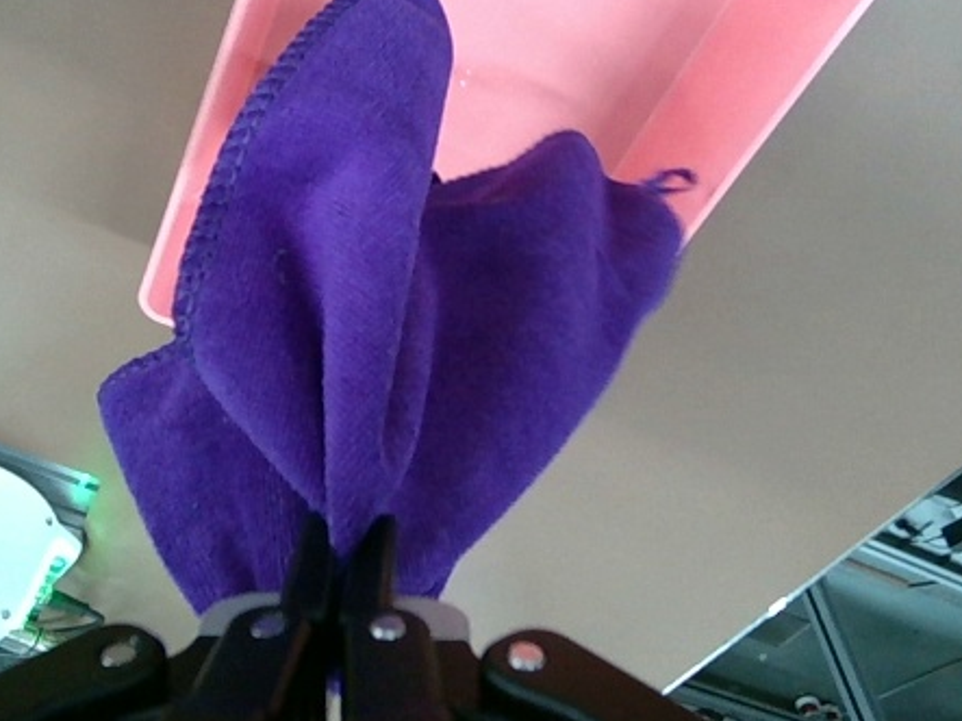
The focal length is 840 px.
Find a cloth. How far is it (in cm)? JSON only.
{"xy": [396, 335], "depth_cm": 14.9}
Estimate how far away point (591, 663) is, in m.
0.109
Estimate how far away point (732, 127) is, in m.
0.416
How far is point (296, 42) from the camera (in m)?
0.205
